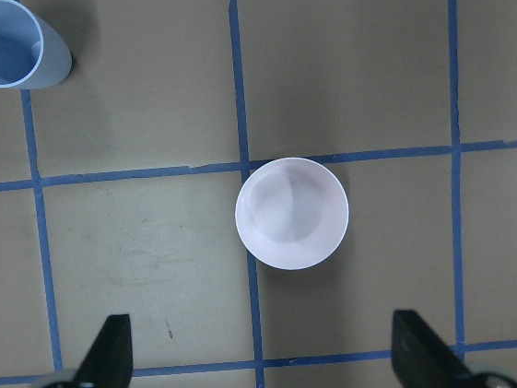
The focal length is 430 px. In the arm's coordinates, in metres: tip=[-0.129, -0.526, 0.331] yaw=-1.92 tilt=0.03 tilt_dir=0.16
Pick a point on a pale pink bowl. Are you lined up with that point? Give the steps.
Pale pink bowl: at (292, 213)
Going straight down, the gripper lands at: (241, 199)
Offset right in the picture: about 0.058 m
Offset up in the picture: about -0.020 m
Picture right, in the arm's axes = (cos(yaw), sin(yaw)) = (cos(-1.92), sin(-1.92)) = (-0.342, -0.940)
Picture up, in the arm's axes = (-sin(yaw), cos(yaw)) = (0.940, -0.342)
Move = offset right * picture right + offset up * picture up = 0.058 * (-0.342, -0.940) + (-0.020) * (0.940, -0.342) = (-0.039, -0.048) m
New position = tip + move = (-0.129, -0.526) + (-0.039, -0.048) = (-0.168, -0.574) m
Distance to move = sqrt((-0.039)^2 + (-0.048)^2) = 0.062 m
Lined up (within 0.02 m)? 0.062 >= 0.02, so no
